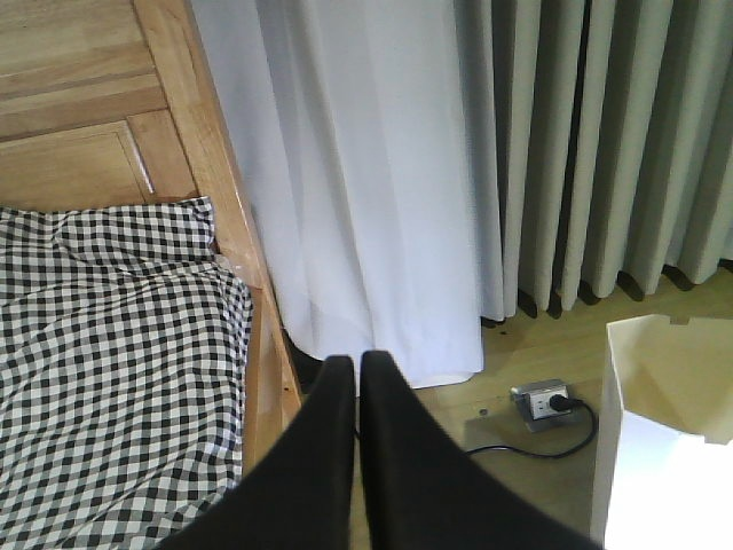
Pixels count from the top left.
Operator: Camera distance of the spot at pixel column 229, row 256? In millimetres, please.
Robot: 975 mm
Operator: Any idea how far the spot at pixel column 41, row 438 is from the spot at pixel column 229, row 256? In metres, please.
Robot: 0.406 m
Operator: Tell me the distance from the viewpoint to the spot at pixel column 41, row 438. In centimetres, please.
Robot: 65.4 cm
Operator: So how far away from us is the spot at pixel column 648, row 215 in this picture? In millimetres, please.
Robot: 1339 mm
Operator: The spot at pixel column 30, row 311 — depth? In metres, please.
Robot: 0.761 m
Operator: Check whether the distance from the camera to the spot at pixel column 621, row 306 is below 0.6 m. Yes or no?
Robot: No
